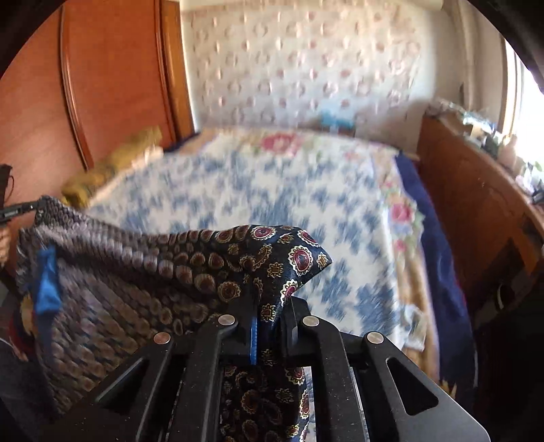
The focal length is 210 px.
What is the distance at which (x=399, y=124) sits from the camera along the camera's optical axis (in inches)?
60.58

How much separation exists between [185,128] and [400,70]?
2.28m

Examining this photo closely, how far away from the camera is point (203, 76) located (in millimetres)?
1753

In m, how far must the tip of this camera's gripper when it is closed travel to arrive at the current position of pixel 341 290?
0.10

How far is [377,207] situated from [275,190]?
0.16 m

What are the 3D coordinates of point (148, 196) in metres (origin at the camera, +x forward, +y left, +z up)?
(0.342, 0.221, 0.053)

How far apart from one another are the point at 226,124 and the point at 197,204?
6.970 ft

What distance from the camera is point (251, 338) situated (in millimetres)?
68

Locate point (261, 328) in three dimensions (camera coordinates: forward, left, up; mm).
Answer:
(85, 3, -46)

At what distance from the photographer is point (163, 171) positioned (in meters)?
0.41

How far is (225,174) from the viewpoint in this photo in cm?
37.8

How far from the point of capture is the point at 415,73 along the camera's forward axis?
3.769ft

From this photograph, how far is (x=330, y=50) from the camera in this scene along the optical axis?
131.3cm

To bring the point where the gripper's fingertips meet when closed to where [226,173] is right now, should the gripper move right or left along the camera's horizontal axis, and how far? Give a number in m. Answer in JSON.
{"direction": "left", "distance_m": 0.078}

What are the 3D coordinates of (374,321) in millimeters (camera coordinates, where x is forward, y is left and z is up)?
(158, -97, -88)

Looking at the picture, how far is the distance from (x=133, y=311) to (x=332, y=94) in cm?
209.0

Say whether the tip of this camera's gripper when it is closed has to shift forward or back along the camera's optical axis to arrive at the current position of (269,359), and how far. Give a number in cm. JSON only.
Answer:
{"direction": "back", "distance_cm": 4.6}

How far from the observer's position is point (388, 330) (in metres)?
0.15

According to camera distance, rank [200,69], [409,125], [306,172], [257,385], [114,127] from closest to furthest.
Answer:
1. [257,385]
2. [306,172]
3. [114,127]
4. [409,125]
5. [200,69]

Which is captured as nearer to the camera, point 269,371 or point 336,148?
point 269,371

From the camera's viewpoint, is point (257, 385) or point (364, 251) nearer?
point (257, 385)

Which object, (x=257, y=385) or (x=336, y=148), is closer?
(x=257, y=385)

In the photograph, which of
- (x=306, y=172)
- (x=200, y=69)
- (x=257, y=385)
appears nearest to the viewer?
(x=257, y=385)

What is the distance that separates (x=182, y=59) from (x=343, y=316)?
8.335ft

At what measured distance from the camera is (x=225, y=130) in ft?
4.49

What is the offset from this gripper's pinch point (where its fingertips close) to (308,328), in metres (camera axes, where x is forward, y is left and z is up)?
(-0.058, -0.015, -0.003)

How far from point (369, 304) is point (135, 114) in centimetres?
133.8
